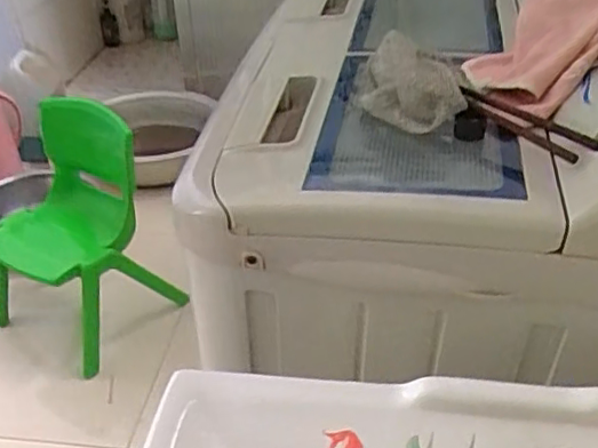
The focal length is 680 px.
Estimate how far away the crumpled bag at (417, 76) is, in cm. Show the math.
Edge pixels: (372, 52), (466, 108)
Real size ≈ 10.3 cm
Apparent size = √((466 − 372)² + (108 − 52)²) = 109 px
Distance from the camera = focal length × real size / apparent size = 680 × 10.3 / 109 = 64.3 cm
